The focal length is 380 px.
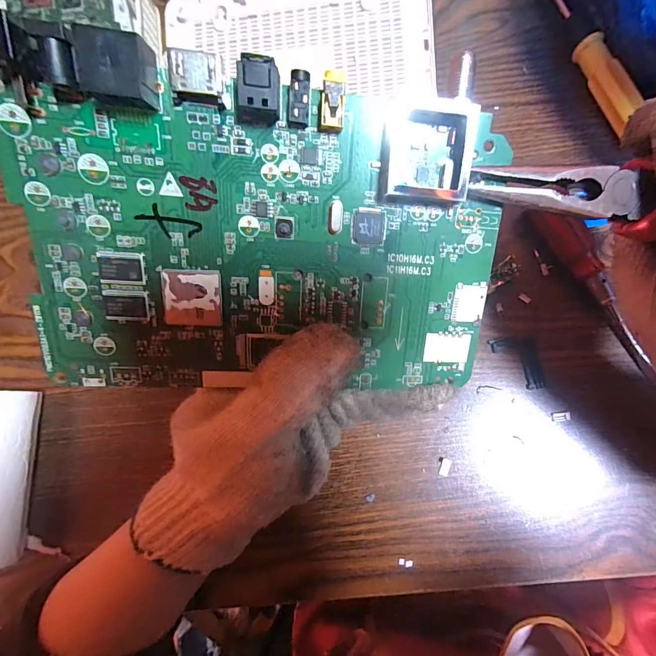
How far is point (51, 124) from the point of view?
0.416 feet

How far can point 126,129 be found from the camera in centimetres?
12.8

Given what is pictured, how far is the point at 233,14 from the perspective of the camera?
0.274 m

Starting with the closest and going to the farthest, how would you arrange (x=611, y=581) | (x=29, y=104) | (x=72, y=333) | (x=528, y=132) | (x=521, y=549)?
(x=29, y=104) < (x=72, y=333) < (x=521, y=549) < (x=528, y=132) < (x=611, y=581)

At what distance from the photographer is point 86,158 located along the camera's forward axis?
130mm

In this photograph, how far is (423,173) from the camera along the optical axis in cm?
13.4

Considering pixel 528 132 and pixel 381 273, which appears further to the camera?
pixel 528 132

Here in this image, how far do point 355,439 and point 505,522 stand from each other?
10.9 centimetres

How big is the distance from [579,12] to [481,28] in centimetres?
6.9

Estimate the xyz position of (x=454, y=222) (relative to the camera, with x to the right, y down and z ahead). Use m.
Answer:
(0.049, -0.039, 0.140)

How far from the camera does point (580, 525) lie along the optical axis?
0.689ft

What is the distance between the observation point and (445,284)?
0.481ft

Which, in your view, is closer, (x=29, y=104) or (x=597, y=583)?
(x=29, y=104)

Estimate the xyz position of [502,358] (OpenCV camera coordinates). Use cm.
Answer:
(11.7, 2.2, 23.6)

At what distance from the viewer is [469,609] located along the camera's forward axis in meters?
0.312

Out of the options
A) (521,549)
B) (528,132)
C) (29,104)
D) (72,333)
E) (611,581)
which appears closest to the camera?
(29,104)

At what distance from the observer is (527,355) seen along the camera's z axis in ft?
0.773

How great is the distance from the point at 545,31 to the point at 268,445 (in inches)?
13.64

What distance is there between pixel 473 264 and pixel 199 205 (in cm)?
10.2

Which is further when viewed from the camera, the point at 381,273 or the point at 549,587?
the point at 549,587

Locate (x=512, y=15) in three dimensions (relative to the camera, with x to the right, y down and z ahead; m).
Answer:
(0.140, -0.231, 0.282)

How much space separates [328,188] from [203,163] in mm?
41

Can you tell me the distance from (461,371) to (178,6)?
301 millimetres
